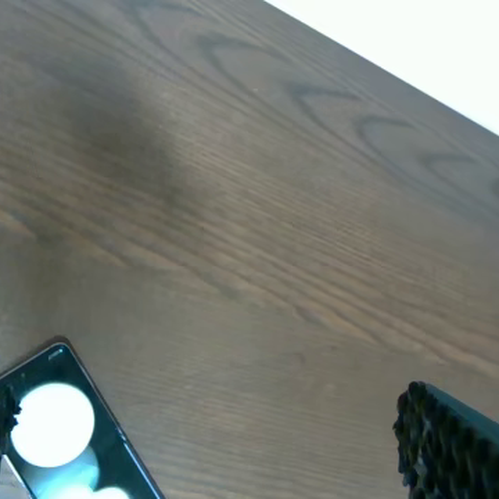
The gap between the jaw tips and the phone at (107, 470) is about 10.7 inches.
